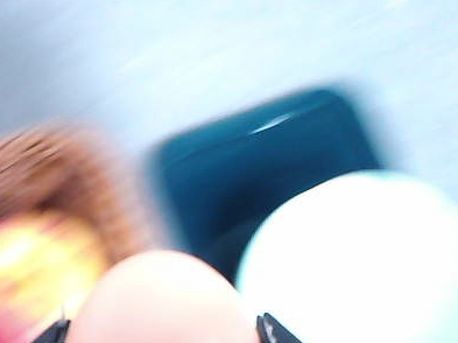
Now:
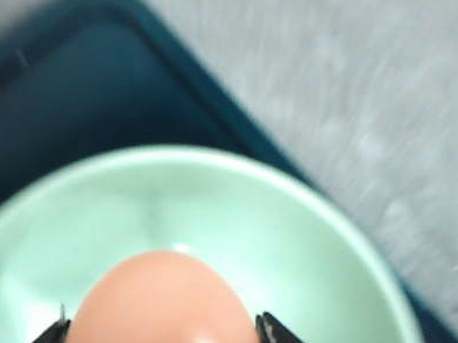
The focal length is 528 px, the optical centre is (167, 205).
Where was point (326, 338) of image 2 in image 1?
[433, 313]
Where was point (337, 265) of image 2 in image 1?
[453, 273]
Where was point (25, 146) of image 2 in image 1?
[278, 165]
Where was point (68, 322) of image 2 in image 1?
on the gripper
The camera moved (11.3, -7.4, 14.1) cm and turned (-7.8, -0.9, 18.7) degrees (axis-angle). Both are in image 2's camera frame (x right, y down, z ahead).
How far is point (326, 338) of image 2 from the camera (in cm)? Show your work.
In image 1: (433, 313)
Lens distortion: small
Corrected for the turn = (433, 313) rotated by (7.8, 0.9, -18.7) degrees = (450, 150)
Shift in y = 150 − 338 = -188 px
Pixels from centre = 150 − 205 = -55 px
Depth = (focal length × move down − pixels from centre × move ahead) / shift = (528 × (-7.4) − (-55) × 14.1) / (-188) = (-3907.2 − (-775.5)) / (-188) = -3131.7 / (-188) = 16.7 cm
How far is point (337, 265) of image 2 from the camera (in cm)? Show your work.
In image 1: (453, 273)
Lens distortion: small
Corrected for the turn = (453, 273) rotated by (7.8, 0.9, -18.7) degrees = (460, 105)
Shift in y = 105 − 265 = -160 px
Pixels from centre = 105 − 205 = -100 px
Depth = (focal length × move down − pixels from centre × move ahead) / shift = (528 × (-7.4) − (-100) × 14.1) / (-160) = (-3907.2 − (-1410)) / (-160) = -2497.2 / (-160) = 15.6 cm
